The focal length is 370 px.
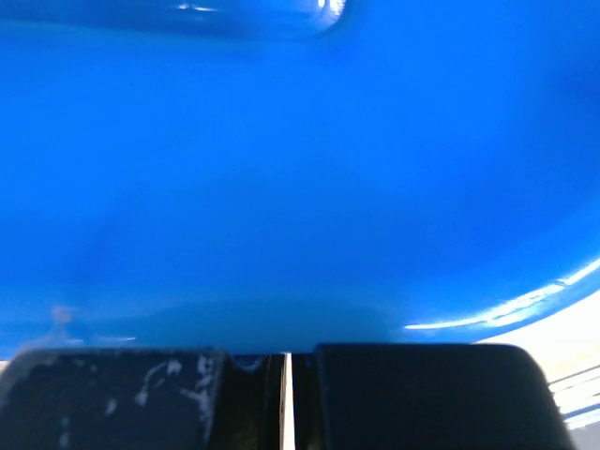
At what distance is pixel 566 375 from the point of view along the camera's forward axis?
31.1 centimetres

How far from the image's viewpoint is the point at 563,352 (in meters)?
0.292

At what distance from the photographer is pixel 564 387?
321 millimetres

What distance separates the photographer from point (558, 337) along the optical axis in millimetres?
280
